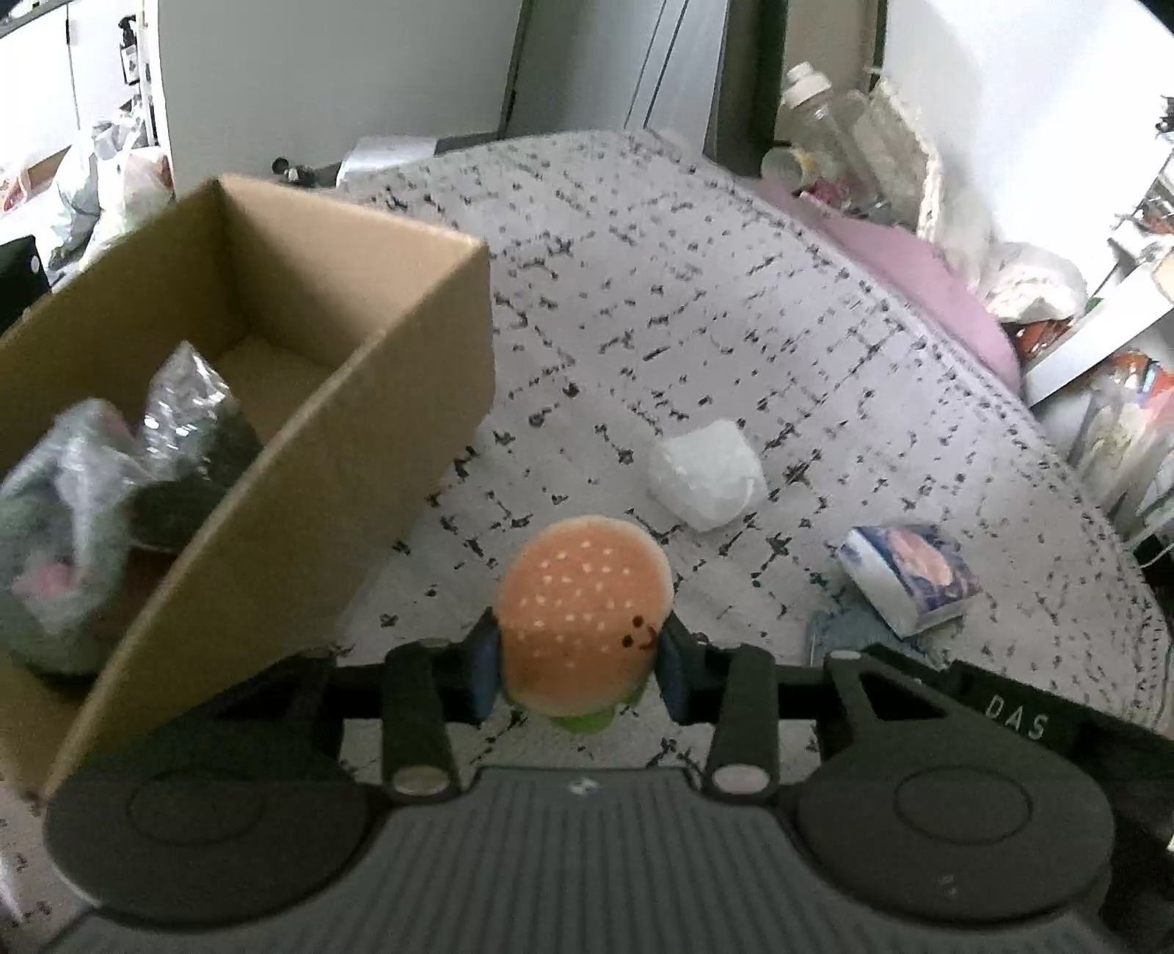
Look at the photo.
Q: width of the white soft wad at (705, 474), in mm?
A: 47
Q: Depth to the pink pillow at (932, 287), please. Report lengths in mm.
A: 419
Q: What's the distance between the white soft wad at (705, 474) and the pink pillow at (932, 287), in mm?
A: 399
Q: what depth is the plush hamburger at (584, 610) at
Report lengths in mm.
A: 120
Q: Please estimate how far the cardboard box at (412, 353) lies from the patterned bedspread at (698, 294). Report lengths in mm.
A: 226
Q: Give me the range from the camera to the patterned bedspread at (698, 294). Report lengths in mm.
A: 315
